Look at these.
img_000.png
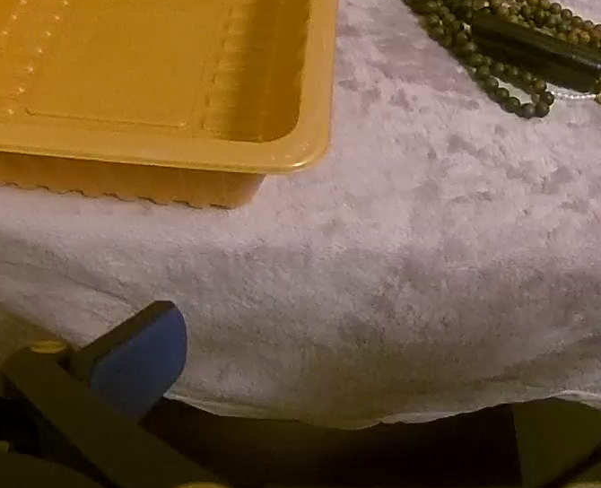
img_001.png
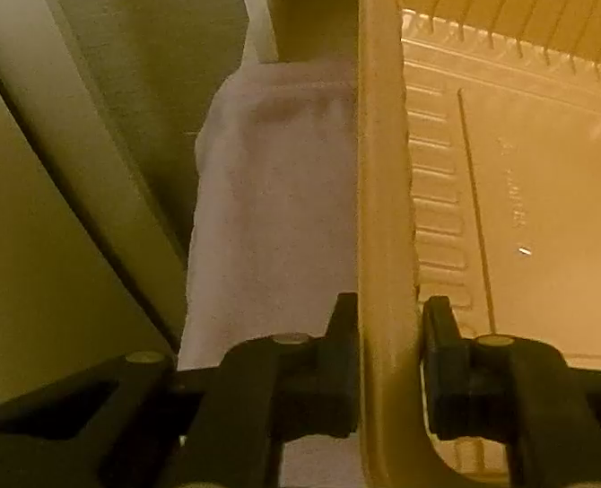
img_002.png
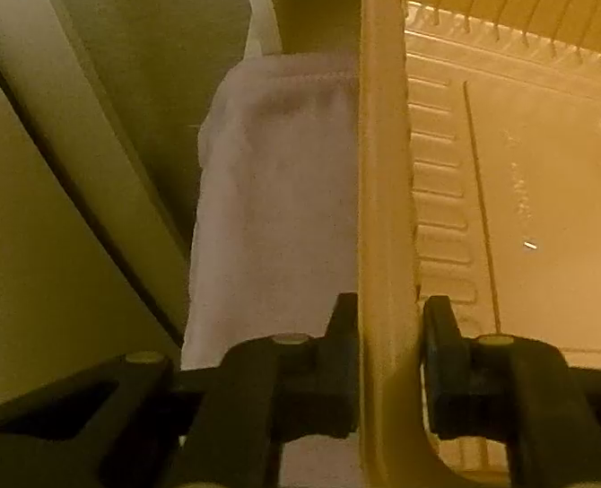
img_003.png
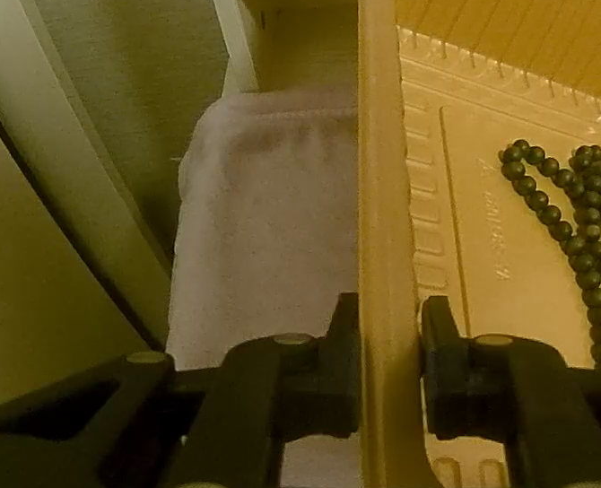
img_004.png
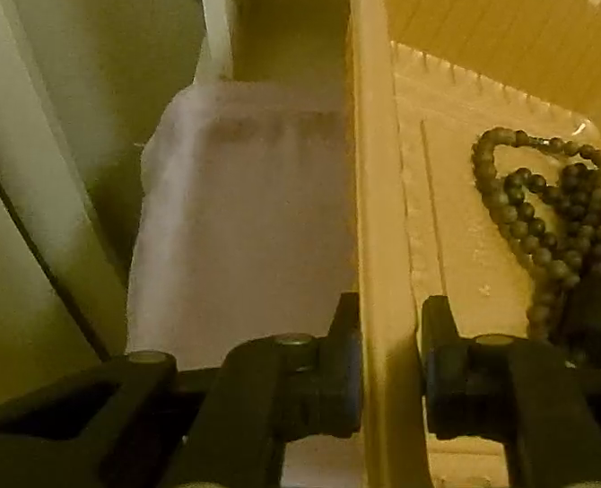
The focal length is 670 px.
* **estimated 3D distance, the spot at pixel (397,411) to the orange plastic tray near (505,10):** 244 millimeters.
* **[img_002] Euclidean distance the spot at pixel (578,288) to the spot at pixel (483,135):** 75 millimeters.
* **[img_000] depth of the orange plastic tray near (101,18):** 360 millimeters.
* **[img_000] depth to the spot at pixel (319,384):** 343 millimeters.
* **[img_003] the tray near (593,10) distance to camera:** 291 millimeters.
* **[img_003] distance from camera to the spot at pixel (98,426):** 77 millimeters.
